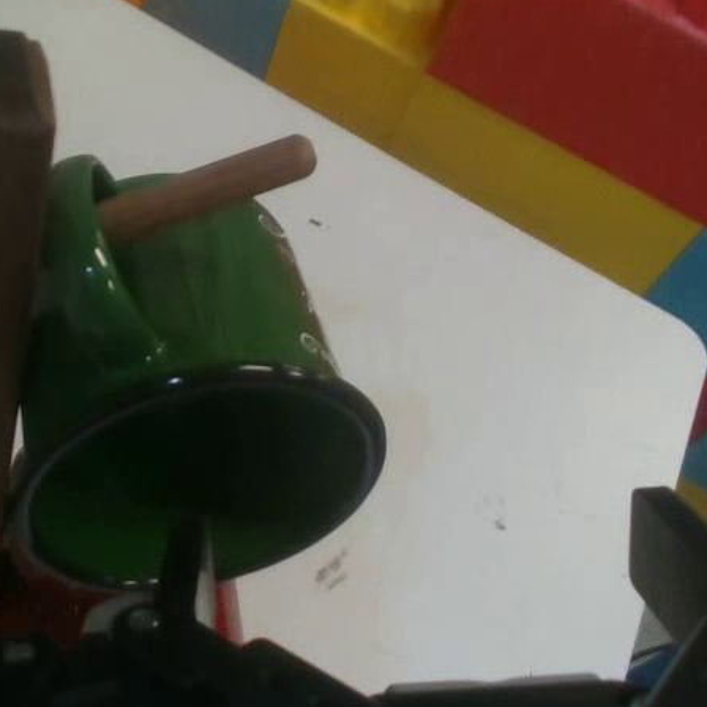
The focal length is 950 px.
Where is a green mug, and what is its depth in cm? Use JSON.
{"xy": [180, 387], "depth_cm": 20.3}
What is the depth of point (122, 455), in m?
0.266
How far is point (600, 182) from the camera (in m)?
0.927
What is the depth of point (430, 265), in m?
0.630
